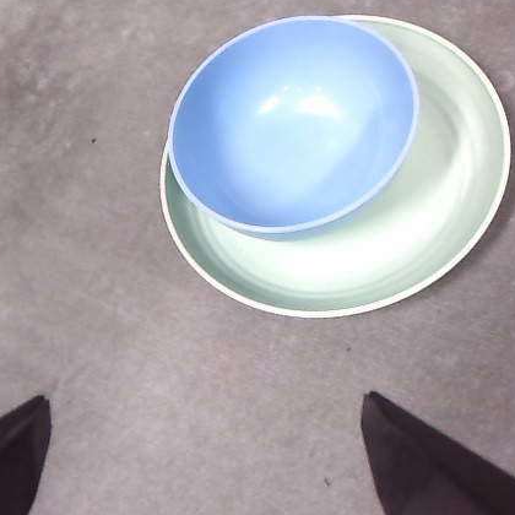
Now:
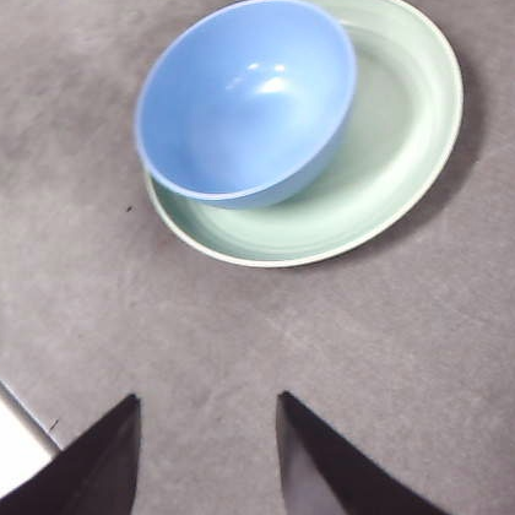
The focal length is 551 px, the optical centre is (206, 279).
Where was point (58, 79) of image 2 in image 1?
out of view
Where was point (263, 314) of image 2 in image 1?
[95, 299]
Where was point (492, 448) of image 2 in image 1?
[293, 362]
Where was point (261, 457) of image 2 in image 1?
[111, 424]
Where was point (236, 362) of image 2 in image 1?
[77, 347]
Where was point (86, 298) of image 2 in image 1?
out of view
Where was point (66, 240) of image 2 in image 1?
out of view
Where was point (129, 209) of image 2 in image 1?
out of view
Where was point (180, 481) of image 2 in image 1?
hidden
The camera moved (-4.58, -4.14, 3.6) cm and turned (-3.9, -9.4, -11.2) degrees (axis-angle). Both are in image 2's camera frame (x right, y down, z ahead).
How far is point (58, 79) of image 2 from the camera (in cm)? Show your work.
Same point in image 1: out of view, so can't triangulate
Estimated depth ~ 47.6 cm
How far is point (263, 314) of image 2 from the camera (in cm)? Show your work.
Same point in image 1: (95, 299)
Lens distortion: small
Without the rotation = (95, 299) rotated by (3.9, 9.4, 11.2) degrees = (188, 249)
Parallax in x = 188 - 263 = -75 px
Pixels from centre = 188 - 206 = -18 px
Depth = (focal length * move right - pixels from centre * move ahead) / parallax = (551 * (-4.58) - (-18) * 3.6) / (-75) = (-2523.58 - (-64.8)) / (-75) = -2458.78 / (-75) = 32.8 cm
